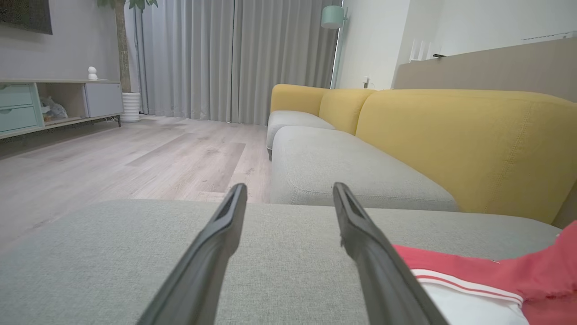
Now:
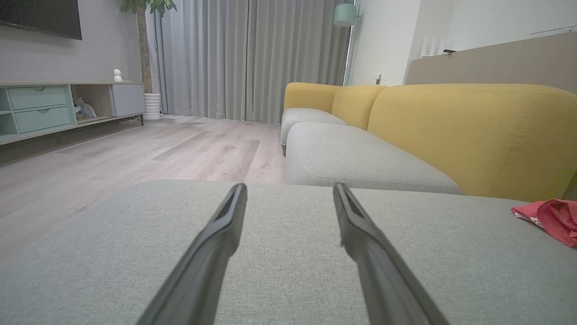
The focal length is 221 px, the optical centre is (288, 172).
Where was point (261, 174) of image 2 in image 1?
[245, 181]
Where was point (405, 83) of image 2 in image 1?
[394, 87]
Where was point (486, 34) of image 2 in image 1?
[475, 39]
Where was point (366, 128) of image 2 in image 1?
[354, 133]
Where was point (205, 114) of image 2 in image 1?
[188, 115]
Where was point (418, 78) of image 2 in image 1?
[407, 82]
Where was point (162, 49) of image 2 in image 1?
[142, 47]
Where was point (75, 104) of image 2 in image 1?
[44, 104]
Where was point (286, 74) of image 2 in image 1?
[272, 75]
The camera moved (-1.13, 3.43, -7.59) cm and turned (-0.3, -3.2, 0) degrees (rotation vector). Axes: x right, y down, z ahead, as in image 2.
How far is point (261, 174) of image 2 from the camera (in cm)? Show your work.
Same point in image 1: (245, 181)
Lens distortion: small
Corrected for the turn = (245, 181) rotated by (0.3, 3.2, 0) degrees = (258, 180)
Shift in y = 180 - 174 = 6 px, too small to triangulate
Depth by eye ≈ 149.6 cm
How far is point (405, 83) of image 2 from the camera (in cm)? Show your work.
Same point in image 1: (394, 87)
Lens distortion: small
Corrected for the turn = (394, 87) rotated by (0.3, 3.2, 0) degrees = (410, 83)
Shift in x = 410 - 405 = 5 px, too small to triangulate
Depth by eye ≈ 173.4 cm
